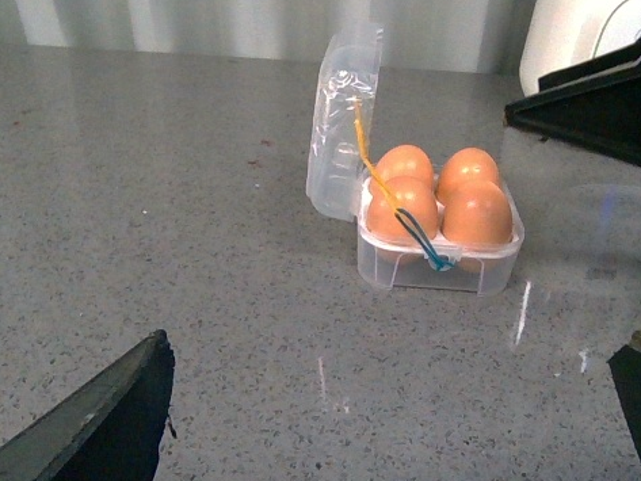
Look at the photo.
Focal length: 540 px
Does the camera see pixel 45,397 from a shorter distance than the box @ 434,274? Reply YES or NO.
YES
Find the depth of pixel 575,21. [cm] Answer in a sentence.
Along the camera's viewing axis, pixel 575,21 is 47.7 cm out.
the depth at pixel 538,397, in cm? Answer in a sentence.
The estimated depth of pixel 538,397 from the camera is 25.8 cm.
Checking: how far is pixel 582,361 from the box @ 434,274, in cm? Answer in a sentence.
The Euclidean distance from pixel 582,361 to the box @ 434,274 measures 9.2 cm.
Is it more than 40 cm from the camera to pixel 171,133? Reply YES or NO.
YES
